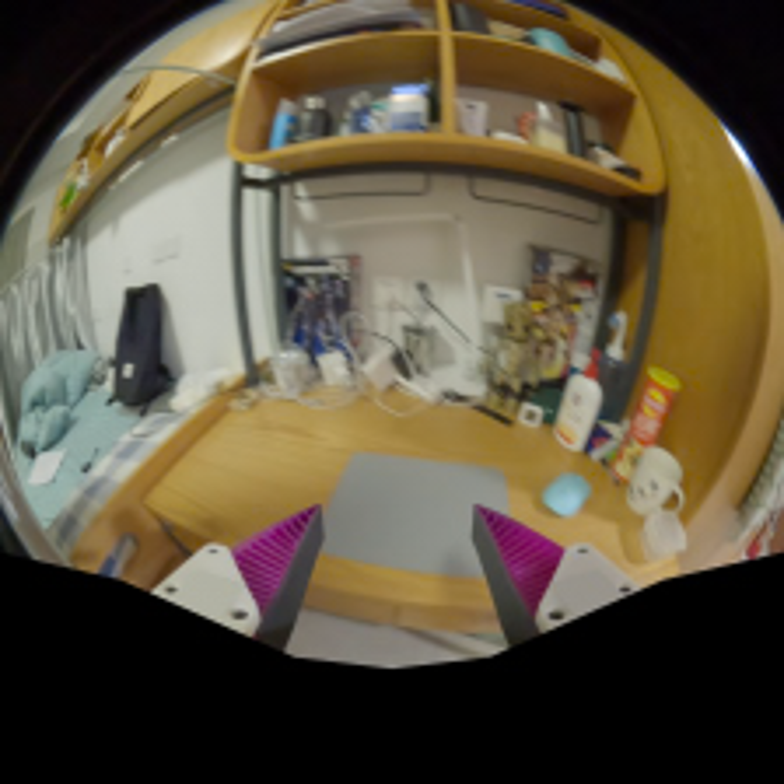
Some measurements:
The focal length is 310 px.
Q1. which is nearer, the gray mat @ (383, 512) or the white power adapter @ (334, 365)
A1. gray mat

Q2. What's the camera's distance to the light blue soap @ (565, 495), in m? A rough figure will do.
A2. 0.40

